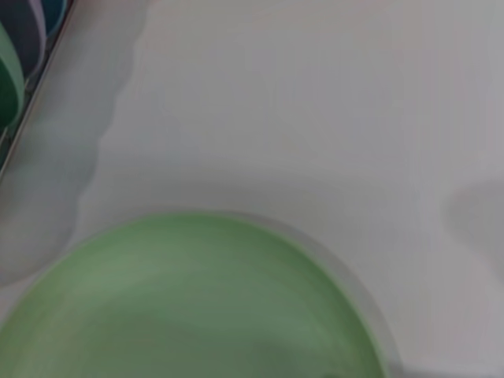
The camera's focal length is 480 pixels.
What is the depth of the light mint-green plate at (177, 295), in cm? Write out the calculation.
Physical span ≈ 16.2 cm
Edge pixels: (26, 295), (344, 295)
Span in the image = 344 − 26 = 318 px
Depth = focal length × physical span ÷ span in the image = 480 × 16.2 ÷ 318 = 24.5 cm
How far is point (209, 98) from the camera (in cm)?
30.2
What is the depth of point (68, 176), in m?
0.297
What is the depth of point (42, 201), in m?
0.293
